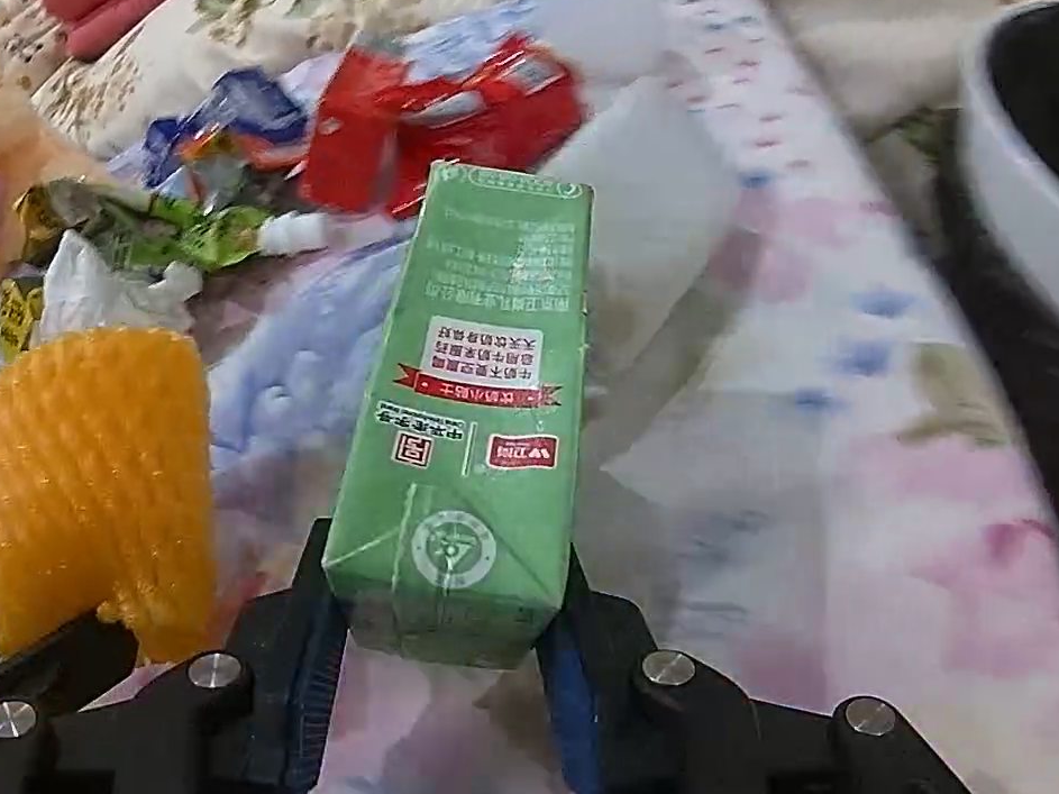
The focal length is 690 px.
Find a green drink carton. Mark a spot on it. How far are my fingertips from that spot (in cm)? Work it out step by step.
Where the fingertips would meet: at (438, 551), depth ≈ 12.9 cm
Green drink carton: at (446, 555), depth ≈ 8.8 cm
Forward = object depth − fingertip depth = 8.8 − 12.9 = -4.1 cm
Right of the fingertips ≈ 0.1 cm
Down from the fingertips ≈ -1.1 cm
Straight-line distance = √(forward² + right² + down²) = √((-4.1)² + 0.1² + (-1.1)²) = 4.2 cm
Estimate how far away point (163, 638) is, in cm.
13.3
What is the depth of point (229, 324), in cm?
27.7
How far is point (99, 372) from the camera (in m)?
0.150
